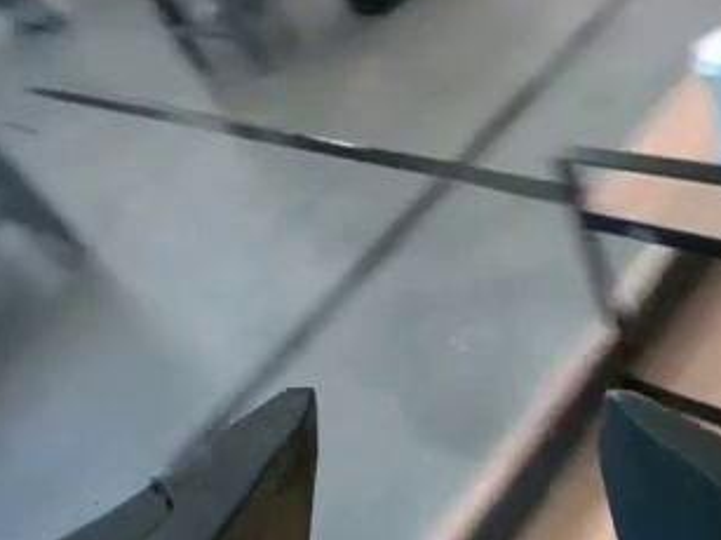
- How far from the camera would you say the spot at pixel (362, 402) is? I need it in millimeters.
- 1786 millimeters
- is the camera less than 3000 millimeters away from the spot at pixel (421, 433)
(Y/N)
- Y
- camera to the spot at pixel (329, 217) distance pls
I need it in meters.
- 2.414 meters
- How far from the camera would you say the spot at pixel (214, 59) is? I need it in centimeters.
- 385.6 centimeters
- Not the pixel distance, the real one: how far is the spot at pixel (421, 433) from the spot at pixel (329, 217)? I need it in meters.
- 0.955 meters
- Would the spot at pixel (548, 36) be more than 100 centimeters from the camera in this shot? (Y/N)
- Y
